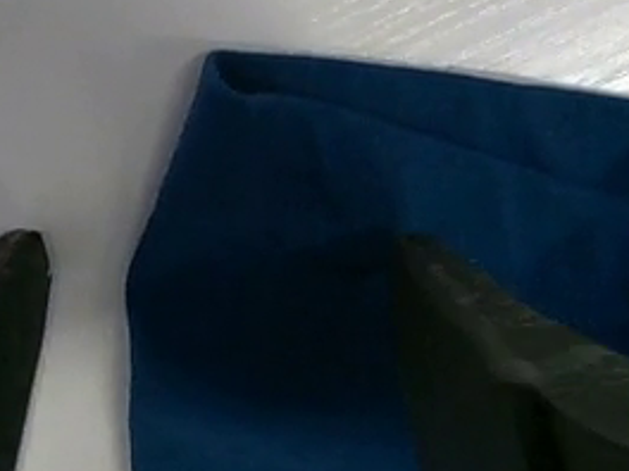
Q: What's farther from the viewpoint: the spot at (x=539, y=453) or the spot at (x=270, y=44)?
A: The spot at (x=270, y=44).
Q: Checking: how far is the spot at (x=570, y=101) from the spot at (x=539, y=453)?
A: 8.7 centimetres.
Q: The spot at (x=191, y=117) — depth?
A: 14.4 centimetres.
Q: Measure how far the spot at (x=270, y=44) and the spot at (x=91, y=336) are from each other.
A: 5.8 centimetres.
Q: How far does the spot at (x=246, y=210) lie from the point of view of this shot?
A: 15.0 centimetres.
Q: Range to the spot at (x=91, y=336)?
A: 15.9 centimetres.
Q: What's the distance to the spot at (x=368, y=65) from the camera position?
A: 14.6 centimetres.
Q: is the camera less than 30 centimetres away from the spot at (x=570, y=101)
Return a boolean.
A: True
